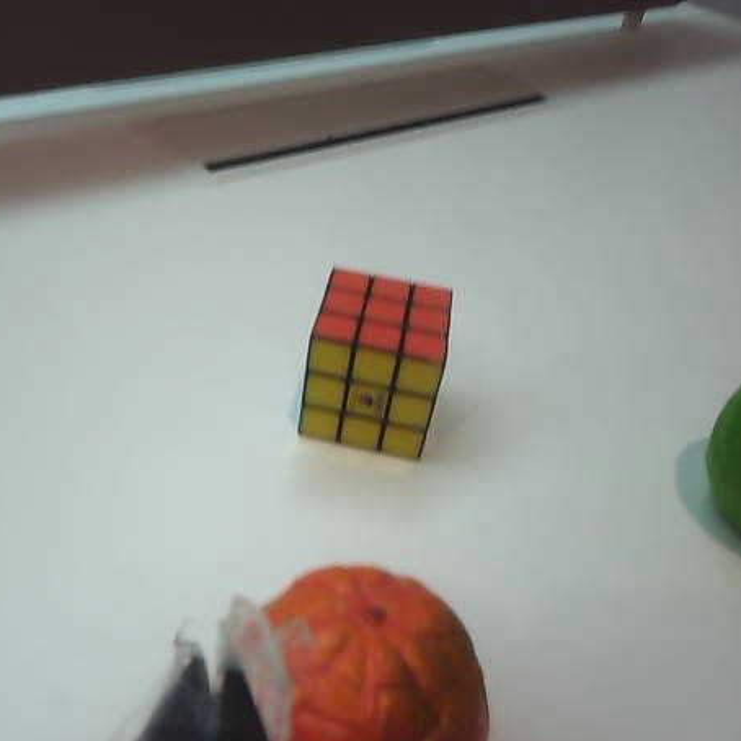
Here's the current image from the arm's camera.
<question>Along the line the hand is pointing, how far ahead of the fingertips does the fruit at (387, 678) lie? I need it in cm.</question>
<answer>6.1</answer>
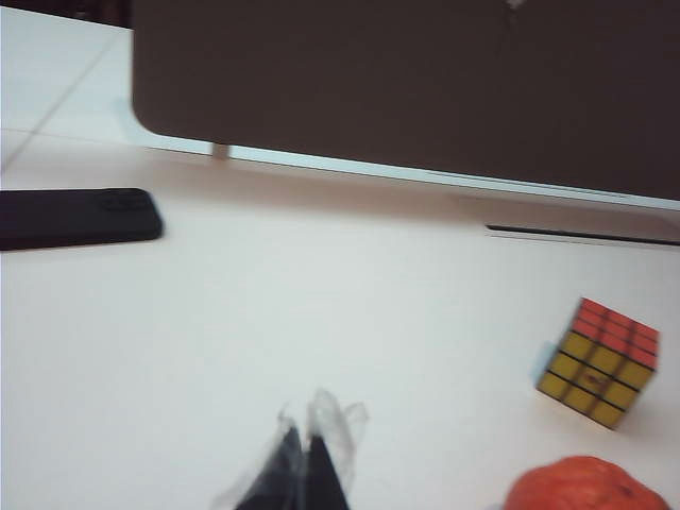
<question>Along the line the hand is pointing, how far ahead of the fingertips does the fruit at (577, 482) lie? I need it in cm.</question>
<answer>6.9</answer>
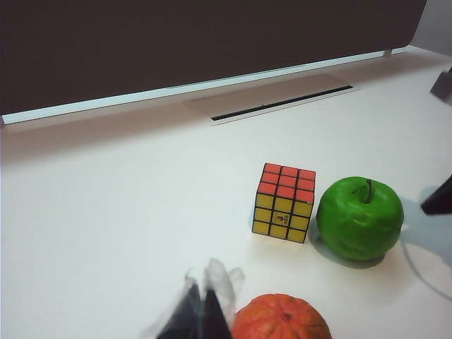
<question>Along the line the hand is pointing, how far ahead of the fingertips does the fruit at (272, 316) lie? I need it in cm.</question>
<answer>6.7</answer>
